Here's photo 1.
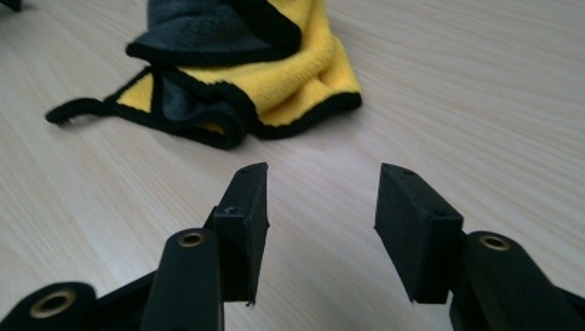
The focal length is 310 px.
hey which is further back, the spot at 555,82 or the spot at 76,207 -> I'd go with the spot at 555,82.
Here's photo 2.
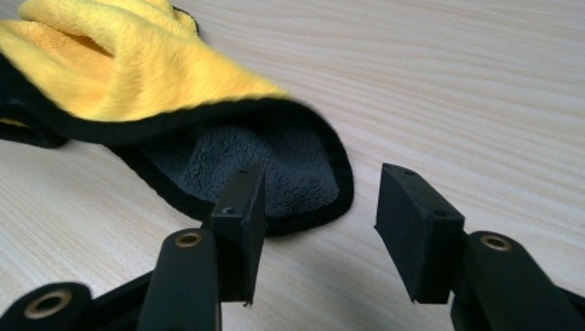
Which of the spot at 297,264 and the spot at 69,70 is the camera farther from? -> It's the spot at 69,70.
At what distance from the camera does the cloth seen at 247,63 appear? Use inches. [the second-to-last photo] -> Depth: 8.1 inches.
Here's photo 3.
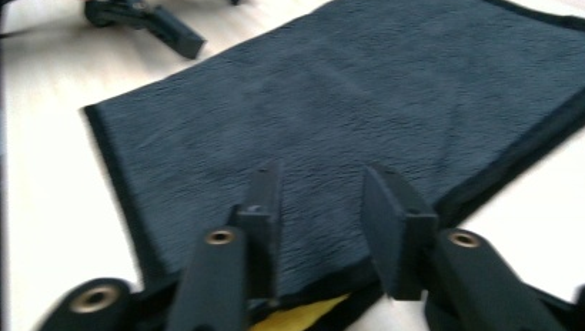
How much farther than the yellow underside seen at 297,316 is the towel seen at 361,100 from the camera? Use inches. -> 2.4 inches, approximately.
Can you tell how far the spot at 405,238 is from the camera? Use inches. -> It's roughly 2.8 inches from the lens.
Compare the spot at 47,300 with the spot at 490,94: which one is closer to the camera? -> The spot at 47,300 is closer.
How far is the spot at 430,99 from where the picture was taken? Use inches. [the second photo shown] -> 7.0 inches or so.
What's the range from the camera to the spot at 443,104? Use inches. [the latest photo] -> About 7.1 inches from the camera.
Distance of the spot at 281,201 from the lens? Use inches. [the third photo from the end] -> Its depth is about 6.7 inches.
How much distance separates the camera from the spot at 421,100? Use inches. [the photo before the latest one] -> 7.0 inches or so.
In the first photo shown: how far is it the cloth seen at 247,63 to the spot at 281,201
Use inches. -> About 3.8 inches.
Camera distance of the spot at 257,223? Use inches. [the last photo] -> About 2.8 inches.
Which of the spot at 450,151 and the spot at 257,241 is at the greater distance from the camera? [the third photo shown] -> The spot at 450,151, it's more distant.
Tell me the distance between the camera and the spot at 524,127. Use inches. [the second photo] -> Around 6.3 inches.
